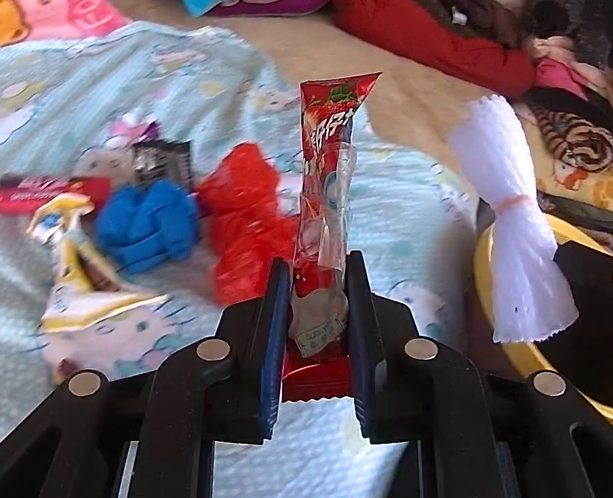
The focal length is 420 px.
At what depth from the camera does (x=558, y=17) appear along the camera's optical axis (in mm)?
733

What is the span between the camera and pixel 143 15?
0.63m

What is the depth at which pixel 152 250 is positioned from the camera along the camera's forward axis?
0.26 meters

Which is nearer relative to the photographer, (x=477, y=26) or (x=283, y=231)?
(x=283, y=231)

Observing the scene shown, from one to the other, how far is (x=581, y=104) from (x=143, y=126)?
3.103ft

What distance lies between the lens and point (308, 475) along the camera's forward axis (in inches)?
8.24

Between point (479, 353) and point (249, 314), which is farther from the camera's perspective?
point (479, 353)

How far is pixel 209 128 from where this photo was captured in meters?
0.40

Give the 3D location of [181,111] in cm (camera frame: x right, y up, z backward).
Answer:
(-13.2, 14.0, -40.7)

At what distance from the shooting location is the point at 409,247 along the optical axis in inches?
14.50

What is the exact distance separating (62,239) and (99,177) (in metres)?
0.10

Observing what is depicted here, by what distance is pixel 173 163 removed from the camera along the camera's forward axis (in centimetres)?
28.7

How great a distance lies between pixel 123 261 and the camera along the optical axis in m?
0.26

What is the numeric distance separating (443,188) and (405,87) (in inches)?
13.01

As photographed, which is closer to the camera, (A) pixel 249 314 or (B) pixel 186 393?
(B) pixel 186 393

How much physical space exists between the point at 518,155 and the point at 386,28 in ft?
2.37

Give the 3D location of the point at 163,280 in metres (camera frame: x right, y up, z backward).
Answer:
(-0.095, -0.023, -0.269)

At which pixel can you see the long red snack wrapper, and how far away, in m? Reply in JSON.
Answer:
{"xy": [329, 175], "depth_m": 0.115}
